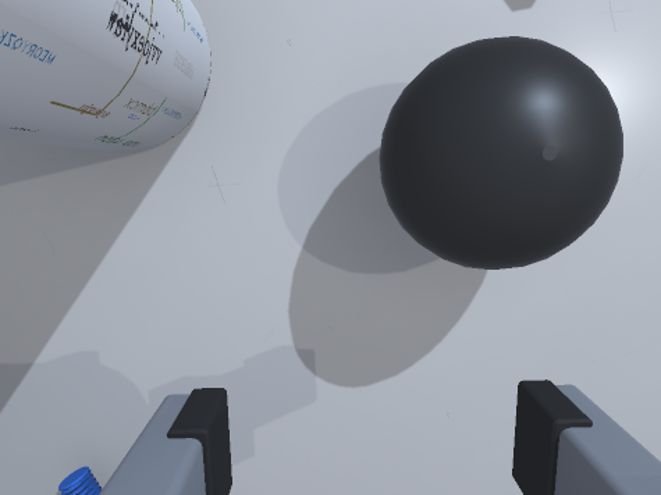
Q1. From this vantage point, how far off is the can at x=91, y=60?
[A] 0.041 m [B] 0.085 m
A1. [B]

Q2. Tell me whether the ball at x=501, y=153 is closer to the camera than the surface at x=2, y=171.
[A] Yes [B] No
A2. [A]

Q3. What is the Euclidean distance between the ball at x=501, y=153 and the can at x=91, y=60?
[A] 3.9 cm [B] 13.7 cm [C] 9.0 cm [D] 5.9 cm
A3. [C]

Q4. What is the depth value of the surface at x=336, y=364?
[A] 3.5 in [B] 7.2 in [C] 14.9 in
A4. [B]

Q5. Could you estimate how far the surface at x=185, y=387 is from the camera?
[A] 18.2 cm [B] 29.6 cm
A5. [A]

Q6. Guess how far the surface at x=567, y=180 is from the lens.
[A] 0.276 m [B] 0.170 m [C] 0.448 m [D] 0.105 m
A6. [D]

